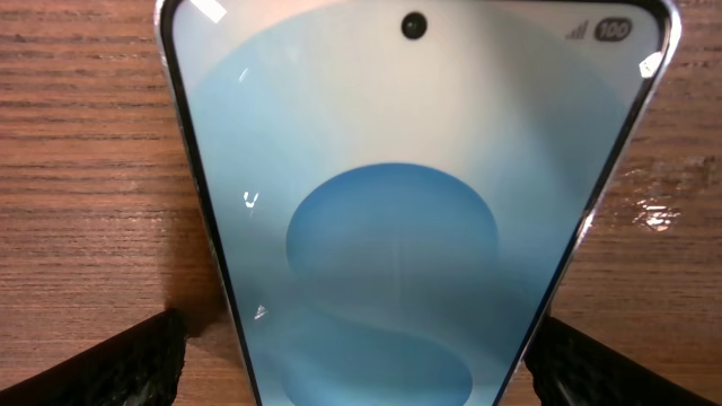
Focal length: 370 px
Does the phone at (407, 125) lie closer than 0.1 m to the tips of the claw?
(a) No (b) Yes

(b)

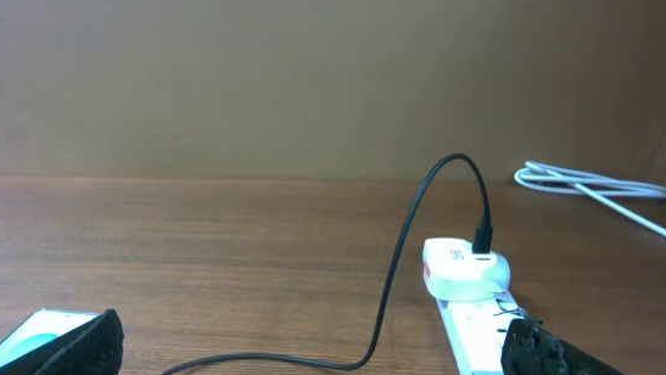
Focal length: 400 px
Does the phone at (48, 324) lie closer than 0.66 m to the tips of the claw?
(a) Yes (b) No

(a)

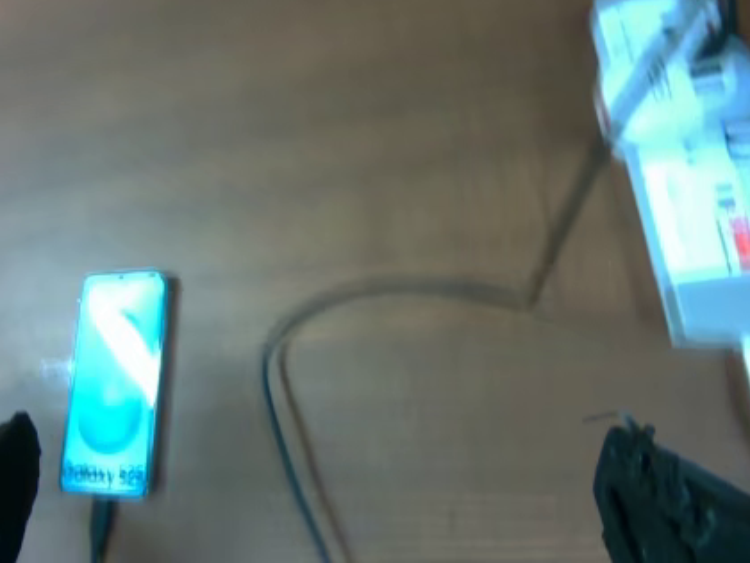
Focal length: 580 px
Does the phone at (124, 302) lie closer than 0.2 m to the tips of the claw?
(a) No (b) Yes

(a)

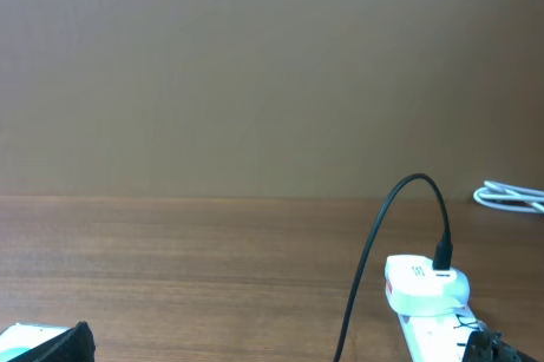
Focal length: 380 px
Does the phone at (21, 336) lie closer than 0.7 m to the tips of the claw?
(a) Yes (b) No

(a)

